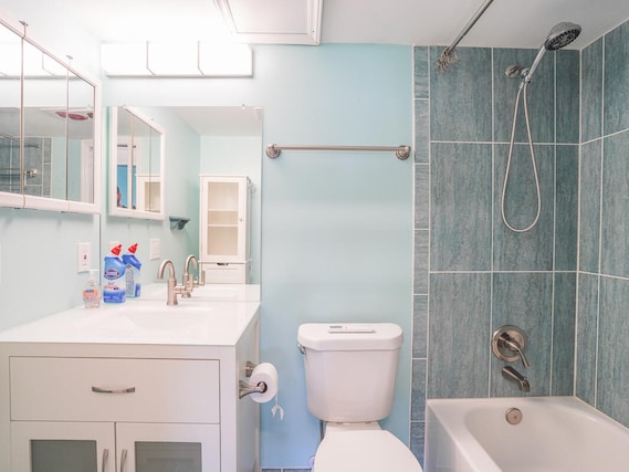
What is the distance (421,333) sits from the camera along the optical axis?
155cm

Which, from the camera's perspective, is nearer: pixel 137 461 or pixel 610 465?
pixel 137 461

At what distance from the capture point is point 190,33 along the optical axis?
1.49m

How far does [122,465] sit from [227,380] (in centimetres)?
42

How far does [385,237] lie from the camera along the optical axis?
155cm

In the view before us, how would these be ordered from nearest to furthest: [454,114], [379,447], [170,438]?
1. [170,438]
2. [379,447]
3. [454,114]

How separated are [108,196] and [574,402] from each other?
235cm

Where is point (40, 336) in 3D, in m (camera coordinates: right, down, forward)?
(-0.84, 0.31, 1.01)

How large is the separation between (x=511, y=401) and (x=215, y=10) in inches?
84.4

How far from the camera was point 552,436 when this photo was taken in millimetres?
1489

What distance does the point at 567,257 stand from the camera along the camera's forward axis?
156 cm

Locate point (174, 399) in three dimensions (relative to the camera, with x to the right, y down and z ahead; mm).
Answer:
(-418, 487, 981)

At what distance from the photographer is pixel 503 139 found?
1.54 meters

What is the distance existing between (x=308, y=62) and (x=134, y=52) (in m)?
0.80

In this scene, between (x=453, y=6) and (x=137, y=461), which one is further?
(x=453, y=6)

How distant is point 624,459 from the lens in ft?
4.18

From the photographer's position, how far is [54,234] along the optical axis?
49.0 inches

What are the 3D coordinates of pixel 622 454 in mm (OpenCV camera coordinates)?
(1185, 841, 1281)

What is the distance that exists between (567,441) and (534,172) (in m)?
1.20

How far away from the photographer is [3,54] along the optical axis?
1.02 m

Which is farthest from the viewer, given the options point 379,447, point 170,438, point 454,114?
point 454,114

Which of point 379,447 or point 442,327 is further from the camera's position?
point 442,327

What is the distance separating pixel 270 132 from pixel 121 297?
1015 mm
